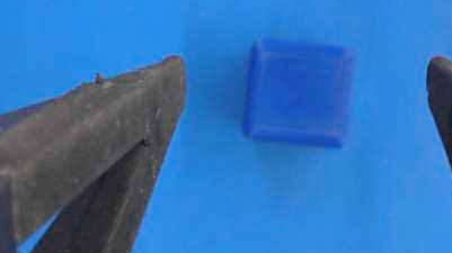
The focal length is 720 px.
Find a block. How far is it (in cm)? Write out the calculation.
Position in the image: (299, 92)
Endpoints: (246, 88), (349, 97)
Span in pixels = sqrt((349 - 246)^2 + (97 - 88)^2) = 103 px
Actual span: about 3.9 cm
Depth = focal length * actual span / span in pixels = 720 * 3.9 / 103 = 27.3 cm
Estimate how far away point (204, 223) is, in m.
0.298
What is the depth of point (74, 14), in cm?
30.2
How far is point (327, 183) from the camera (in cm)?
30.2
